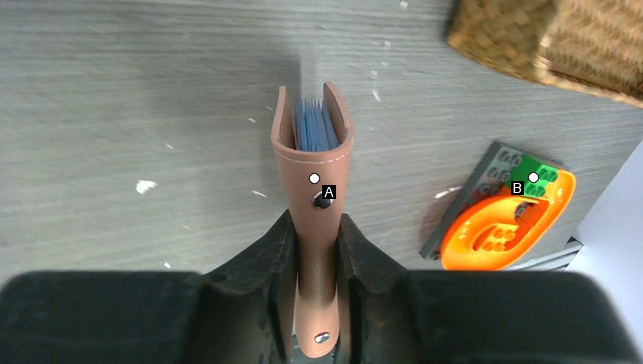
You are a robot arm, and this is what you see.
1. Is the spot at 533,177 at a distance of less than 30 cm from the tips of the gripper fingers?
Yes
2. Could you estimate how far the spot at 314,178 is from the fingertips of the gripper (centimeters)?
It measures 5.1 cm.
